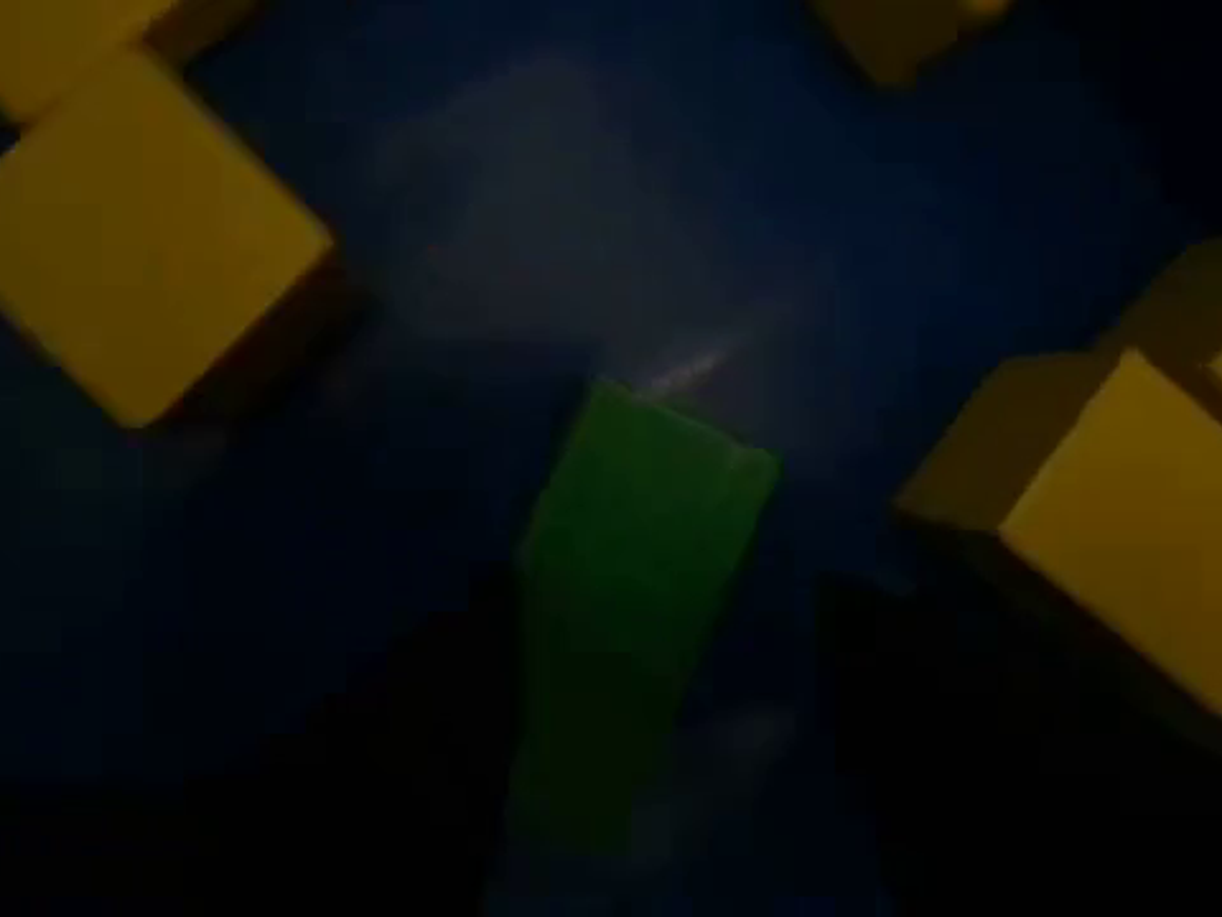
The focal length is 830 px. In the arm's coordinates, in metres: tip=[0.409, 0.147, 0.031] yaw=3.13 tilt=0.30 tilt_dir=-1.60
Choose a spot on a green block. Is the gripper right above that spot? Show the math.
Green block: pixel (655, 495)
Going straight down, the gripper lands at: (672, 609)
Error right in the picture: about -0.002 m
Error up in the picture: about 0.015 m
Picture right, in the arm's axes = (cos(yaw), sin(yaw)) = (cos(3.13), sin(3.13)) = (-1.000, 0.012)
Picture up, in the arm's axes = (-sin(yaw), cos(yaw)) = (-0.012, -1.000)
Move = error right * picture right + error up * picture up = -0.002 * (-1.000, 0.012) + 0.015 * (-0.012, -1.000) = (0.002, -0.015) m
Target = tip + move = (0.409, 0.147) + (0.002, -0.015) = (0.411, 0.132) m
Length of the move = sqrt(0.002^2 + (-0.015)^2) = 0.015 m
Lined up (within 0.02 m)? 0.015 < 0.02, so yes
